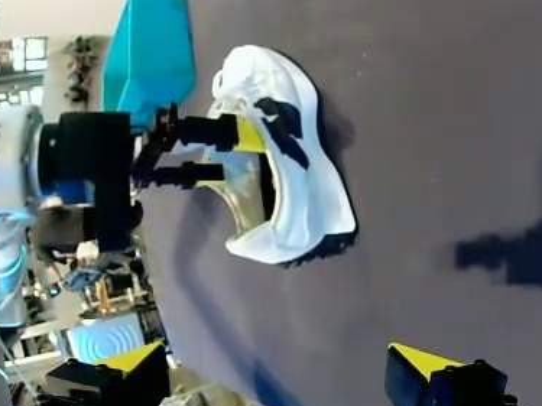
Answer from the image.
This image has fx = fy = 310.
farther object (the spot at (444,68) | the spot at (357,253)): spot at (357,253)
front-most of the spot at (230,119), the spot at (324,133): spot at (230,119)
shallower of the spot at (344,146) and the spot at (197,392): spot at (344,146)
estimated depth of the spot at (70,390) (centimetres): 5.9
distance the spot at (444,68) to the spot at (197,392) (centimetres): 384.3
